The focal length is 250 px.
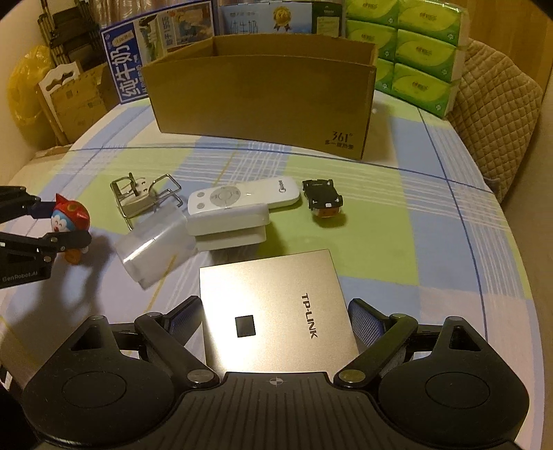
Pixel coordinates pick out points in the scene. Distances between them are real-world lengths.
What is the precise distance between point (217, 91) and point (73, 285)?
29.0 centimetres

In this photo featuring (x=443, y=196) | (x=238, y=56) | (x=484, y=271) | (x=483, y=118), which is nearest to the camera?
(x=484, y=271)

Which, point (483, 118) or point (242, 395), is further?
point (483, 118)

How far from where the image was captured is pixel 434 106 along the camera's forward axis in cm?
39.8

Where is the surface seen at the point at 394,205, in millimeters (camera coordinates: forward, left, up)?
(260, -128, 37)

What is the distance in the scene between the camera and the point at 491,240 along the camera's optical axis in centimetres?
22.2

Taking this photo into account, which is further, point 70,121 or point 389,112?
point 70,121

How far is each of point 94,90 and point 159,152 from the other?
95.9cm

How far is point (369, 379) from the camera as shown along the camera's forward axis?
0.184 ft

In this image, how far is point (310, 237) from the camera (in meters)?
0.237

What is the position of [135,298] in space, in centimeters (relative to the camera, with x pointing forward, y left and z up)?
(20.0, 12.4, -5.2)

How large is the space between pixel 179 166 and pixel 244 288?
0.249 m

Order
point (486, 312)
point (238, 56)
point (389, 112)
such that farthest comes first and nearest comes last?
1. point (389, 112)
2. point (238, 56)
3. point (486, 312)

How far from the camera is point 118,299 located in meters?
0.199

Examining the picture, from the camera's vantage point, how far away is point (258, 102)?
0.291 meters

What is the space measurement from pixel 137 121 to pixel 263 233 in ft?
1.429

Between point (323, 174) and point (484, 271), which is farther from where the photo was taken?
point (323, 174)

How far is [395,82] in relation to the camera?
430mm

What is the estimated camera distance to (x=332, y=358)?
0.384 ft

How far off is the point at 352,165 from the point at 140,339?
297mm

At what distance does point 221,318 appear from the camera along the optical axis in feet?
0.423

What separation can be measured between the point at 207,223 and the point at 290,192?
0.105 m

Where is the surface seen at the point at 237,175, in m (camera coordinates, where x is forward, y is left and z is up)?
(0.301, 0.047, 0.076)
